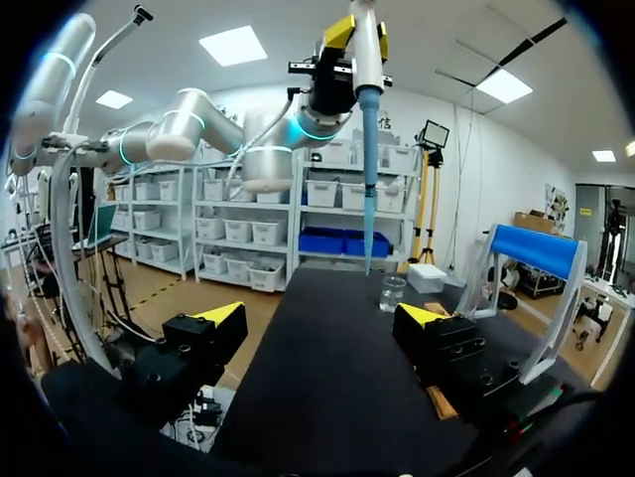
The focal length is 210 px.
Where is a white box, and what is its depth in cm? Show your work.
Pixel: (322, 191)
Opposite edges: (308, 193), (336, 194)
Span in pixels = √((336 - 308)² + (194 - 193)²) = 28 px
Physical span ≈ 25.1 cm
Depth = focal length · physical span / span in pixels = 210 · 25.1 / 28 = 188.2 cm
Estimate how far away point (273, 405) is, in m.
0.215
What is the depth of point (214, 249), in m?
2.442
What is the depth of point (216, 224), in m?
2.050
